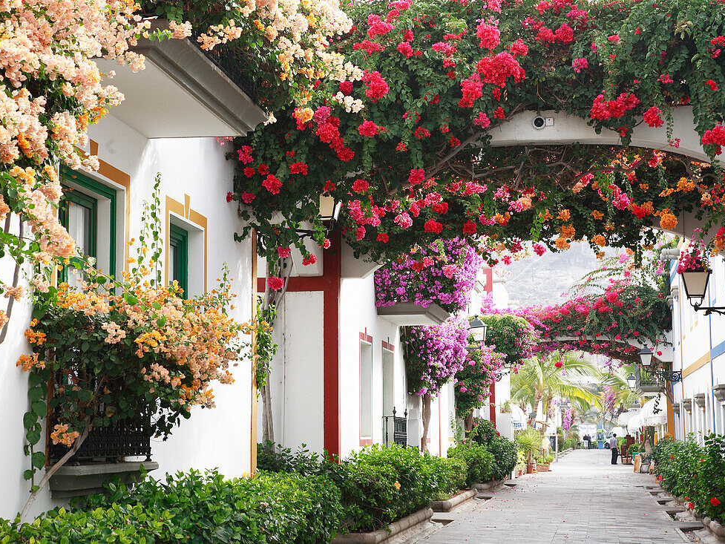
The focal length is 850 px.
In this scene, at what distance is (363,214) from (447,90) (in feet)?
6.19

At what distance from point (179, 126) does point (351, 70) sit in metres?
1.44

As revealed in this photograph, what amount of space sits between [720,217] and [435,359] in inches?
350

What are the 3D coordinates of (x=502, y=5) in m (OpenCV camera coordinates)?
(1.23, -2.33, 7.45)

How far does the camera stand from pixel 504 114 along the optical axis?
7459mm

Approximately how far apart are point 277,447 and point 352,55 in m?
5.67

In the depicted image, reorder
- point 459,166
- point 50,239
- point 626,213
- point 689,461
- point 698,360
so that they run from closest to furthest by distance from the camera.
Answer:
point 50,239 < point 459,166 < point 626,213 < point 689,461 < point 698,360

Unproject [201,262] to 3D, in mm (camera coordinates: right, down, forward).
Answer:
(-1431, -86, 7564)

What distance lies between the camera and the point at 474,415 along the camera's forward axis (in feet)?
91.1

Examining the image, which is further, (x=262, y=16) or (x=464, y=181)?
(x=464, y=181)

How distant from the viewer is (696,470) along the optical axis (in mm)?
12275

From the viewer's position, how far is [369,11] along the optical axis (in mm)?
7754

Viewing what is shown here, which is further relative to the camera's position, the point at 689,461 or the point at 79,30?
the point at 689,461

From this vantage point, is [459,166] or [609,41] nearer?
[609,41]

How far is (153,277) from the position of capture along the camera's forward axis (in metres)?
6.68

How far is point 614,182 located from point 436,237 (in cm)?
214

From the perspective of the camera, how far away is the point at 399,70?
7277mm

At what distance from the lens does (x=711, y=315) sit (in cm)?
1827

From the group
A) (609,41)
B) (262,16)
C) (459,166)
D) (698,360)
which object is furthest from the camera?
(698,360)

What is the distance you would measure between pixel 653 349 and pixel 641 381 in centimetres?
387

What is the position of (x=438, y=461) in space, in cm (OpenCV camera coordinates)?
(141, 351, 1572)

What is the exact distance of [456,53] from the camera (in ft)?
23.8

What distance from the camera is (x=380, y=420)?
14.5 metres
